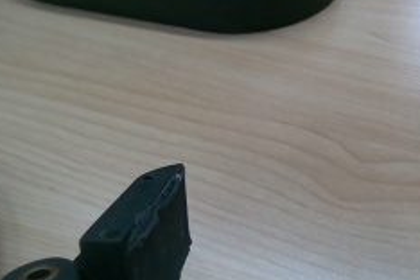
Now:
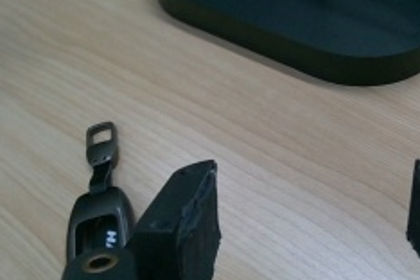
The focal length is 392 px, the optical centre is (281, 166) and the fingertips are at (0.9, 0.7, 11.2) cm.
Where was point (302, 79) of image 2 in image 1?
[192, 36]
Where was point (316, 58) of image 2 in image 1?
[206, 6]
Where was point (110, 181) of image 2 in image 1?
out of view
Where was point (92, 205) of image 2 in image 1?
out of view
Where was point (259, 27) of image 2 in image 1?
out of view
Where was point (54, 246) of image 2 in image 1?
out of view
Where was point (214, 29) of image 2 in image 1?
[86, 3]
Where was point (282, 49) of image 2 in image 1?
[164, 5]
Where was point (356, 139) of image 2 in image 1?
[260, 80]
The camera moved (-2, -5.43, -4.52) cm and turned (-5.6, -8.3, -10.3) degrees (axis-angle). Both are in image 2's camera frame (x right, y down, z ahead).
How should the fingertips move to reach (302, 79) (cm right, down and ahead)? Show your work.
Match in image 1: (192, 36)
Lens distortion: small
Corrected for the turn = (192, 36) rotated by (5.6, 8.3, 10.3) degrees = (276, -14)
Shift in y = -14 - 79 = -93 px
Pixels from centre = -14 - 166 = -180 px
Depth = (focal length · move down - pixels from centre · move ahead) / shift = (392 · (-5.43) - (-180) · (-4.52)) / (-93) = (-2128.56 - 813.6) / (-93) = -2942.16 / (-93) = 31.6 cm
Right of the camera = (x - centre x) · depth / focal length = (302 - 281) · 31.6 / 392 = 1.7 cm
Down from the camera = (y - centre y) · depth / focal length = (79 - 166) · 31.6 / 392 = -7.0 cm
Offset = (right, down, depth) - fingertips = (1.7, -7.0, 31.6) - (0.9, 0.7, 11.2) = (0.8, -7.7, 20.4) cm
Between the fingers? no
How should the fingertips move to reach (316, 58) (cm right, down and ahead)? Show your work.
Match in image 1: (206, 6)
Lens distortion: small
Corrected for the turn = (206, 6) rotated by (5.6, 8.3, 10.3) degrees = (295, -45)
Shift in y = -45 - 58 = -103 px
Pixels from centre = -45 - 166 = -211 px
Depth = (focal length · move down - pixels from centre · move ahead) / shift = (392 · (-5.43) - (-211) · (-4.52)) / (-103) = (-2128.56 - 953.72) / (-103) = -3082.28 / (-103) = 29.9 cm
Right of the camera = (x - centre x) · depth / focal length = (316 - 281) · 29.9 / 392 = 2.7 cm
Down from the camera = (y - centre y) · depth / focal length = (58 - 166) · 29.9 / 392 = -8.2 cm
Offset = (right, down, depth) - fingertips = (2.7, -8.2, 29.9) - (0.9, 0.7, 11.2) = (1.8, -8.9, 18.7) cm
Between the fingers? no
